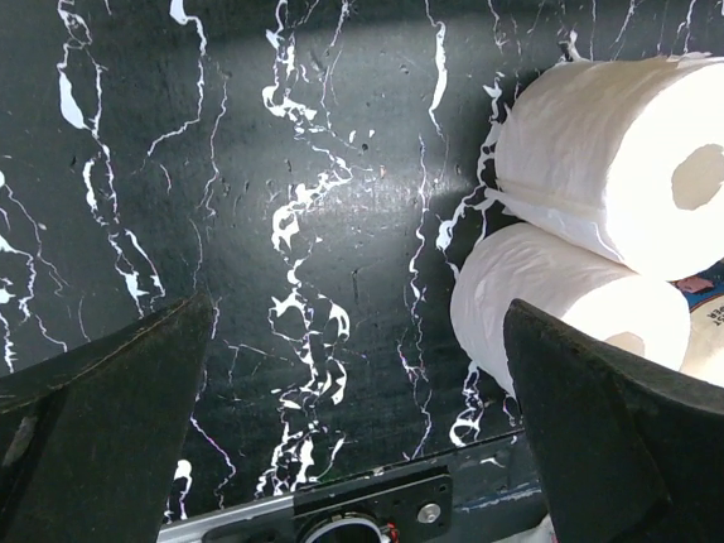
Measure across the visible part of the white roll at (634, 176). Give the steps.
Actual span: about 10.5 cm
Edge pixels: (634, 62), (634, 269)
Span in the image = 269 - 62 = 207 px
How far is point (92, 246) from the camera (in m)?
0.265
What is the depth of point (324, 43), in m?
0.265
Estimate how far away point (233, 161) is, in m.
0.272
